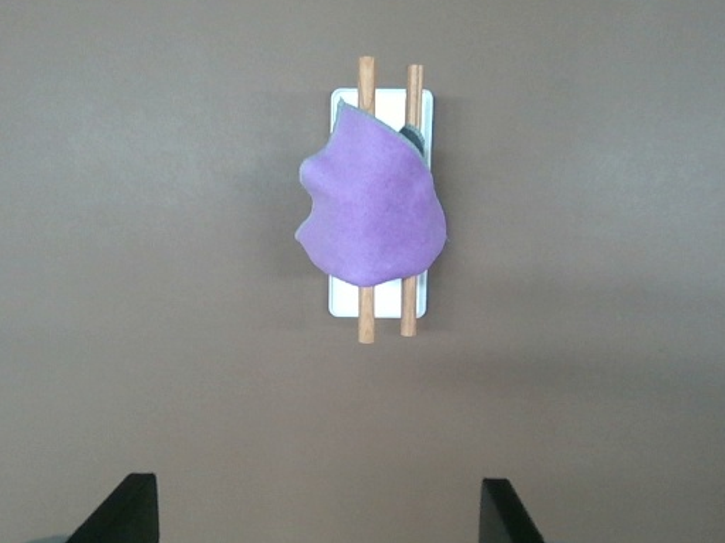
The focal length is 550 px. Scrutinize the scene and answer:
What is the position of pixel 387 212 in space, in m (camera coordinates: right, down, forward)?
(0.021, -0.049, 0.465)

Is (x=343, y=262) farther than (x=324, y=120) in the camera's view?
No

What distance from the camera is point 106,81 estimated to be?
58.3cm

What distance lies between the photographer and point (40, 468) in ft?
2.061

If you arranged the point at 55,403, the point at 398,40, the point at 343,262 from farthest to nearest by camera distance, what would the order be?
the point at 55,403 > the point at 398,40 > the point at 343,262

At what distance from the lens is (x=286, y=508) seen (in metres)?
0.633

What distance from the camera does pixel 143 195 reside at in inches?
23.47

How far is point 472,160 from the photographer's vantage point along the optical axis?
592 millimetres

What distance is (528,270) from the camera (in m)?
0.604

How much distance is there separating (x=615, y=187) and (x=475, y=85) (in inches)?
7.31

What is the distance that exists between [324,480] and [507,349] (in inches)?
10.21

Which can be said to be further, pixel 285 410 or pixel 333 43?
pixel 285 410

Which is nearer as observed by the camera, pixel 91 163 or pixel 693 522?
pixel 91 163

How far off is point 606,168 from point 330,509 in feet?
1.618

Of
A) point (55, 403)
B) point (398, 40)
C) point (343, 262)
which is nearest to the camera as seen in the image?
point (343, 262)

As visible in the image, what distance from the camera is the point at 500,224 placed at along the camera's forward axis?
0.599 m

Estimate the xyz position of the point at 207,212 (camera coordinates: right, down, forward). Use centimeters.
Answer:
(-16.8, -6.3, 59.8)

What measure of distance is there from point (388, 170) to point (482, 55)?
0.698 feet

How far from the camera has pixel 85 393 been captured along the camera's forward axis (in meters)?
0.619

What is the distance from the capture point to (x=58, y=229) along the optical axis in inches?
23.60

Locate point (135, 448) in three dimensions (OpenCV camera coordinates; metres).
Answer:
(-0.266, 0.208, 0.626)

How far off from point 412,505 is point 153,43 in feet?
1.924

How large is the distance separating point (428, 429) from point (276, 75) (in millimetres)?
422
